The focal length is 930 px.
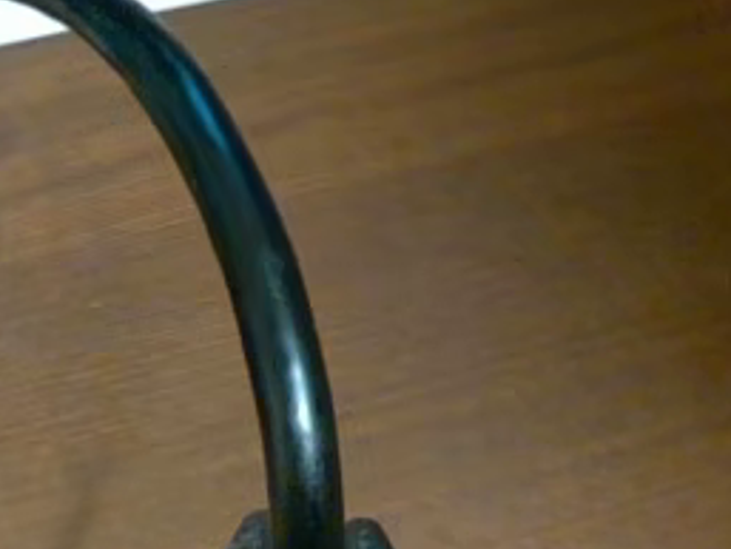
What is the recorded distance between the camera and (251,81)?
0.552 metres

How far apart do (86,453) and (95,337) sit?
0.202 ft

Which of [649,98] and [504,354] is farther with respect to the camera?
[649,98]

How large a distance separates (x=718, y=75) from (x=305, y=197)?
0.878 ft

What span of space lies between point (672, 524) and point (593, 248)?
5.90 inches

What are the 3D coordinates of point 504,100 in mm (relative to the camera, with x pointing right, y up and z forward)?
(83, 105, 557)

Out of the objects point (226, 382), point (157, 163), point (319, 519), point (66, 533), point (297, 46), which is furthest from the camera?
point (297, 46)

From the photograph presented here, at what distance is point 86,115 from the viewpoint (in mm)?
537

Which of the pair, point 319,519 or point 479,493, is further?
point 479,493

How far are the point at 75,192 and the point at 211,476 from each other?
7.09 inches

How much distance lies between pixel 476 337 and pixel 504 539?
0.339 feet

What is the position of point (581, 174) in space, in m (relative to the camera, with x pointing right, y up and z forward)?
(0.125, 0.058, 0.540)

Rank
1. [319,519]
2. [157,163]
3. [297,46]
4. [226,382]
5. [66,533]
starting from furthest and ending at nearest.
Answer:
[297,46]
[157,163]
[226,382]
[66,533]
[319,519]

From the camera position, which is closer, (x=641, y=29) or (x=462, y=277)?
(x=462, y=277)

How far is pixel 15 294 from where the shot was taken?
0.492 metres

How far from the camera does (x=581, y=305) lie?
0.509m

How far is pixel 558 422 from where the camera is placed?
0.484 m

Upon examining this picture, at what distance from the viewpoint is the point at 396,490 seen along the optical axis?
0.466 m

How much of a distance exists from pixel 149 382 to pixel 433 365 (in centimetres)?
14.9

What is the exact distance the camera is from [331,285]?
0.505m

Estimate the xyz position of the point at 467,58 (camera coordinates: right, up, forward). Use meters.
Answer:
(0.063, 0.134, 0.567)

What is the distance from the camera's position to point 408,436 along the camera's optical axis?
1.563 ft

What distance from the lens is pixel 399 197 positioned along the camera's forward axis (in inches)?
20.79
